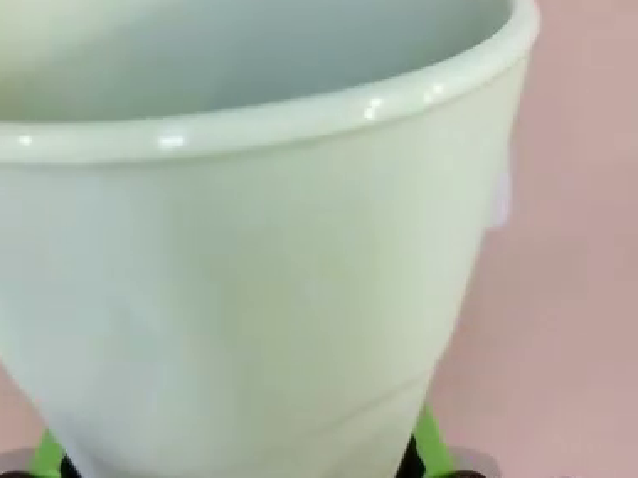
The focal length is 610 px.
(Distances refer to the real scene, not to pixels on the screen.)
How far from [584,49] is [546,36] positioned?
2.6 centimetres

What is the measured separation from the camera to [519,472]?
35.5 centimetres

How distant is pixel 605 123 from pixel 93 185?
338mm

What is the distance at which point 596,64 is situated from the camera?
0.322m

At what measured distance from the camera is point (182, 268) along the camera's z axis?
0.198 ft

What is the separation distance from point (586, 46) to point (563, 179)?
0.258ft

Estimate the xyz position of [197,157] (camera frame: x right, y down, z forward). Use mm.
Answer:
(-11, -7, 54)

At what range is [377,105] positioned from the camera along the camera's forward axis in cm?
5.7

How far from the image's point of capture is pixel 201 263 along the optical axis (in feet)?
0.198

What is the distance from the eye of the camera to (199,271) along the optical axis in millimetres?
61

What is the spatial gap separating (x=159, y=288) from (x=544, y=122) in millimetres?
308

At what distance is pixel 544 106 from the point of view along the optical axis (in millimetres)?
323

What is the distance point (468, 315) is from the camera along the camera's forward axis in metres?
0.337

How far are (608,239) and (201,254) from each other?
1.093 ft

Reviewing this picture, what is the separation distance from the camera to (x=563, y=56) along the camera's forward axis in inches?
12.60

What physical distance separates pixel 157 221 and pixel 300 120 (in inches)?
0.66

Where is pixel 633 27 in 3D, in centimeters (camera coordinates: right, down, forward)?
(19.3, -12.3, 32.1)

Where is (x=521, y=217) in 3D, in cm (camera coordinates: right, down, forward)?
(11.3, -1.1, 33.1)
